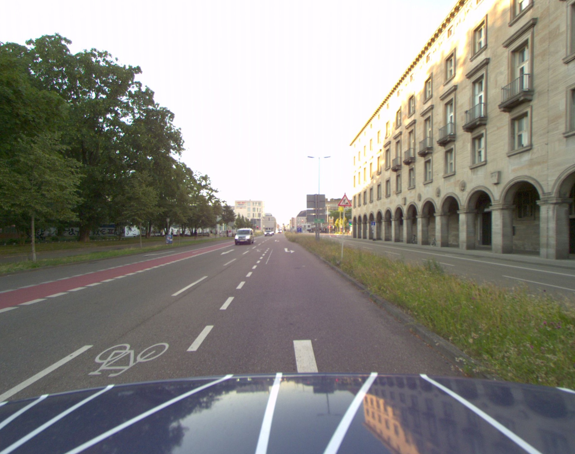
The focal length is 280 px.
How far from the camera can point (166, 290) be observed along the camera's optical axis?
804 cm

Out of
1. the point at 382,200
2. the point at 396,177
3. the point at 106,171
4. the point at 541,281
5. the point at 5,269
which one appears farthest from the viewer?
the point at 382,200

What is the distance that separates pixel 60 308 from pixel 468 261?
18.4 metres

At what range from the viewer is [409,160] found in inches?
1262

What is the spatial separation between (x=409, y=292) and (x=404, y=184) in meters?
31.3

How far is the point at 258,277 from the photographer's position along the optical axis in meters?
9.98

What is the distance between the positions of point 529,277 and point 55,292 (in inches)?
636

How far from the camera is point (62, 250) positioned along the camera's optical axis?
68.3 ft

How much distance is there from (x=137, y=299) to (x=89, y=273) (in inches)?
266

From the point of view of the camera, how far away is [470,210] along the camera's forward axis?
22.8 metres

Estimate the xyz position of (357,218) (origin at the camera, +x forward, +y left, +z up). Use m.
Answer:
(55.57, -13.60, 1.63)

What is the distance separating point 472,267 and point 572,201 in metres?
7.50

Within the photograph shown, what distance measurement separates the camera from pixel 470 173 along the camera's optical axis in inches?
884

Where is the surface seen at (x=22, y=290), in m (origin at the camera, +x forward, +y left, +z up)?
(8.39, 8.23, -1.97)

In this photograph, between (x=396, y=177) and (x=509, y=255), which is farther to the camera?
(x=396, y=177)

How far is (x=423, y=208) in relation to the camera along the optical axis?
29.9m

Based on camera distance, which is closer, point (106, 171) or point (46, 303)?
point (46, 303)

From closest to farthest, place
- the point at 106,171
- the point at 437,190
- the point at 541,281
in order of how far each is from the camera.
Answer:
the point at 541,281, the point at 106,171, the point at 437,190

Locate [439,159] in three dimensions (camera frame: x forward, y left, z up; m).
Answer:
(26.99, -14.15, 6.35)

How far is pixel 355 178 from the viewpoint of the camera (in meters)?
58.5

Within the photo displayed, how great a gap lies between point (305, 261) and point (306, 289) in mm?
6440

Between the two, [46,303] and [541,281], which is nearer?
[46,303]

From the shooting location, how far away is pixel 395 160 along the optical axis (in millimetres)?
36092
